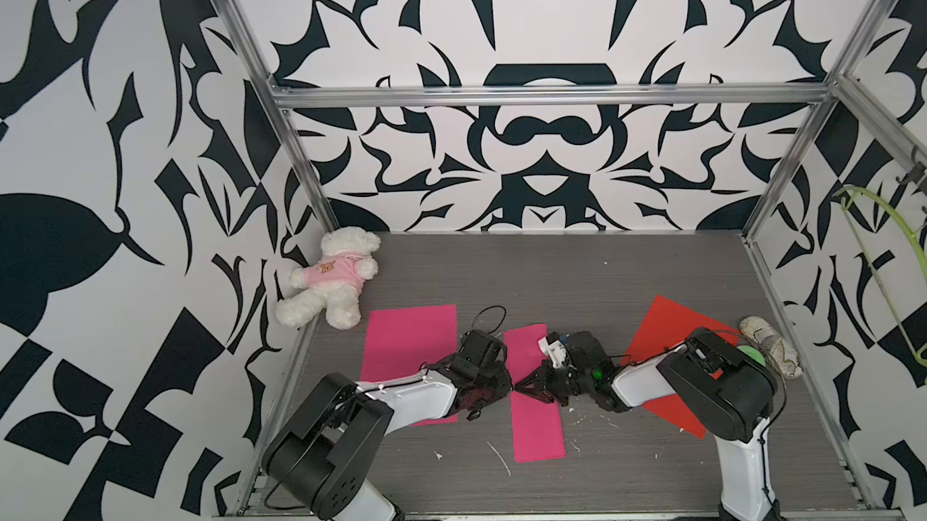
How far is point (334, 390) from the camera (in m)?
0.49
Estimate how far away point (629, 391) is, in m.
0.71
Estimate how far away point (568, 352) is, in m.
0.81
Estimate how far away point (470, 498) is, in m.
0.82
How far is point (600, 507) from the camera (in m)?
0.80
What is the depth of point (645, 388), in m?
0.67
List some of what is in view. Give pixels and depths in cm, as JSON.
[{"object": "white teddy bear pink shirt", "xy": [333, 286], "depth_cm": 101.5}]
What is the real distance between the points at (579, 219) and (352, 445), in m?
0.92
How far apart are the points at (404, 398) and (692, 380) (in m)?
0.36
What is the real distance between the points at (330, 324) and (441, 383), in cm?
43.8
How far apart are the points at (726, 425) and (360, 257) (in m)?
0.87
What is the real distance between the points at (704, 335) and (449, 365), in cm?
40.4
